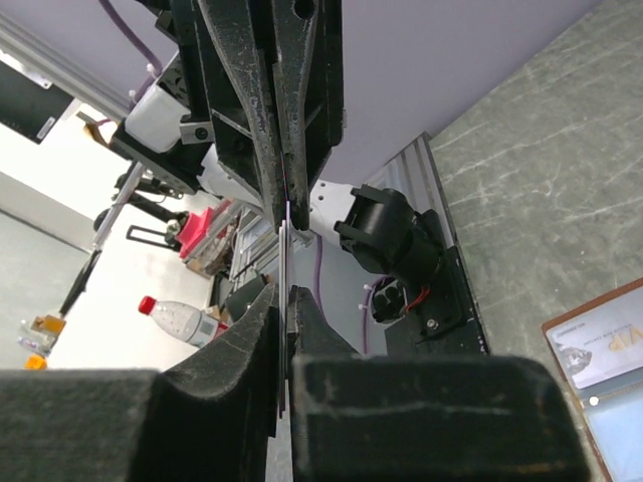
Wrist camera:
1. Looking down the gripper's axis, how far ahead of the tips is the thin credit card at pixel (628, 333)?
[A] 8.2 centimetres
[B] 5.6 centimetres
A
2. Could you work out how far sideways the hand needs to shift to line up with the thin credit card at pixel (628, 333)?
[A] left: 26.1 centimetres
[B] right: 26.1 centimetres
B
